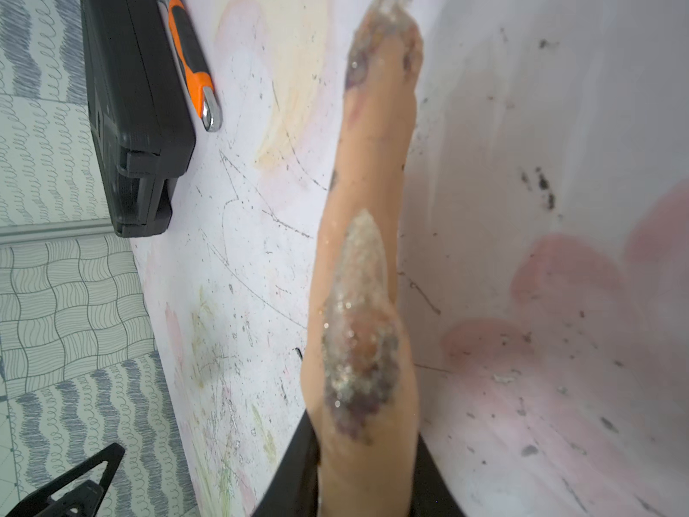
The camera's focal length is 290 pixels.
Point (545, 119) is how far from the camera? Approximately 3.3 inches.
distance camera point (218, 386) The depth is 15.3 inches.
Relative to point (230, 18), how far back does point (19, 274) sit? Looks like 18.2 inches.
